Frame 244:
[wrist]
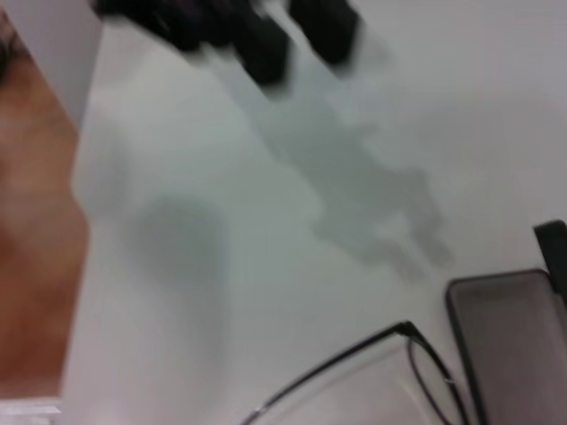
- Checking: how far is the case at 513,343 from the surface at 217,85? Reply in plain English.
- 285 mm or so.
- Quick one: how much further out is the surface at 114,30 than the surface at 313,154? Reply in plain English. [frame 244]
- 85 mm.
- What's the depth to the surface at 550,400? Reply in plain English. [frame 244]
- 299 mm.
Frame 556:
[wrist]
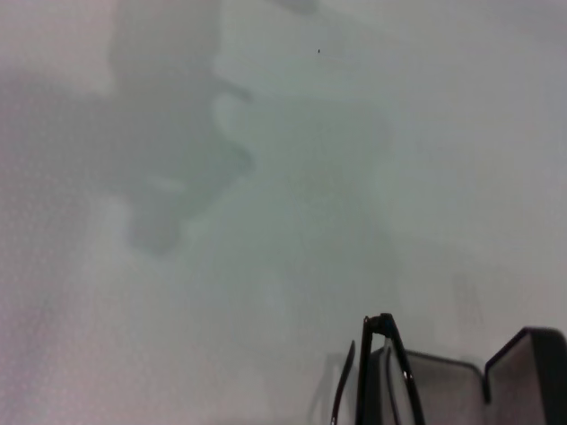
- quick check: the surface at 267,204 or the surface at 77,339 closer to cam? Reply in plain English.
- Closer: the surface at 77,339
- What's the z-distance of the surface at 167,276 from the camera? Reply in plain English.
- Depth: 237 mm.
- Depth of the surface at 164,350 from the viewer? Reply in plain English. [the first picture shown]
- It's 327 mm away.
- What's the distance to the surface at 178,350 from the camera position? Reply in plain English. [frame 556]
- Close to 225 mm.
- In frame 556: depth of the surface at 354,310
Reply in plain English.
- 271 mm from the camera.
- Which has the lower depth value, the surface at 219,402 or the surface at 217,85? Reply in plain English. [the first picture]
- The surface at 219,402.
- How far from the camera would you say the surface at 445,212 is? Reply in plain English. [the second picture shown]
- About 330 mm from the camera.
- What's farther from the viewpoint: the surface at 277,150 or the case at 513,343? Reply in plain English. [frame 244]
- The surface at 277,150 is further.
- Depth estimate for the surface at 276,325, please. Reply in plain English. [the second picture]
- It's 249 mm away.
